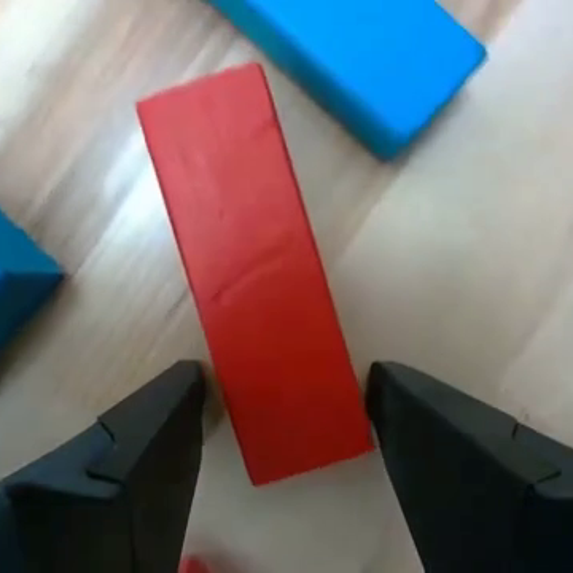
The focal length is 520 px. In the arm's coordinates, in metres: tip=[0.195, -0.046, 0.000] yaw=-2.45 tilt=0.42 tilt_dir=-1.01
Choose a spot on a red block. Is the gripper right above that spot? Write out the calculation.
Red block: pixel (255, 266)
Spot straight below the gripper: (283, 380)
Offset right in the image ≈ -0.008 m
Offset up in the image ≈ 0.022 m
Image right, in the arm's axes = (cos(yaw), sin(yaw)) = (cos(-2.45), sin(-2.45)) = (-0.770, -0.638)
Image up, in the arm's axes = (-sin(yaw), cos(yaw)) = (0.638, -0.770)
Move = offset right × image right + offset up × image up = -0.008 × (-0.770, -0.638) + 0.022 × (0.638, -0.770) = (0.020, -0.012) m
Goal = tip + move = (0.195, -0.046) + (0.020, -0.012) = (0.215, -0.058) m
Distance to move = √(0.020² + (-0.012)²) = 0.023 m
Lined up (within 0.02 m)? 0.023 ≥ 0.02, so no
